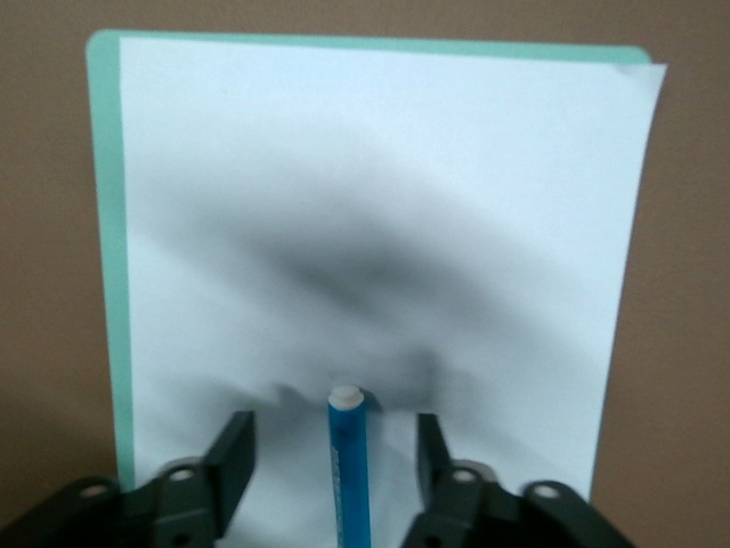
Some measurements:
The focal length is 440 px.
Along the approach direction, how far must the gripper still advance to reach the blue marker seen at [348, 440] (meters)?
0.023 m

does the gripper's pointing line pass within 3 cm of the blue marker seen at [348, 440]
yes

